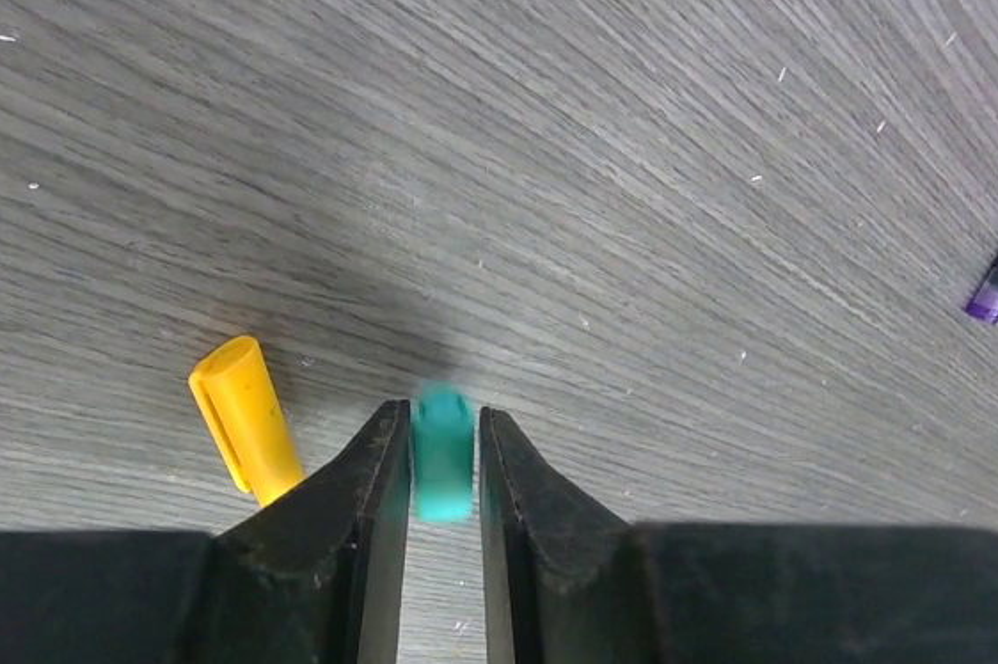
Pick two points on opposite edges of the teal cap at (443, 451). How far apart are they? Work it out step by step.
True size ≈ 2.9 cm
Edges: (443, 384), (443, 521)
Size in pixels = 521 − 384 = 137 px
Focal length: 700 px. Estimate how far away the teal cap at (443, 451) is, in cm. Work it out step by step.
Distance from the camera = focal length × true size ÷ size in pixels = 700 × 2.9 ÷ 137 = 14.8 cm
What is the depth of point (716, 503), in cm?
23.1
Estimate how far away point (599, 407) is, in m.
0.19
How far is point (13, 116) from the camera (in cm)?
10.5
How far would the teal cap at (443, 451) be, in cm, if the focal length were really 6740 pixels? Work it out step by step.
Distance from the camera = focal length × true size ÷ size in pixels = 6740 × 2.9 ÷ 137 = 142.7 cm
